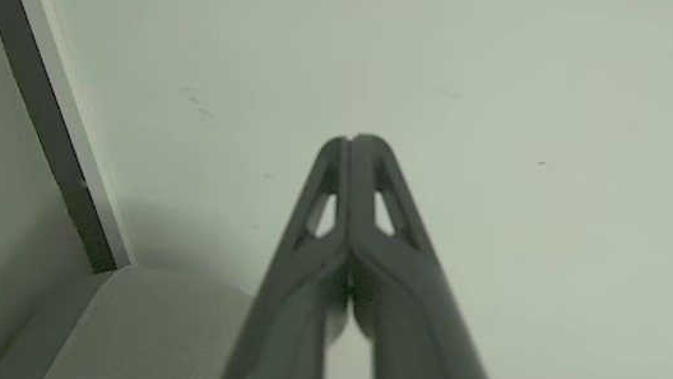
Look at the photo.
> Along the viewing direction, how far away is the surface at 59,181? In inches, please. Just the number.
32.5
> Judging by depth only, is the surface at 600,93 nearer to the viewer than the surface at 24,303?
yes
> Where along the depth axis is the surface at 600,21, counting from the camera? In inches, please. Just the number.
20.2
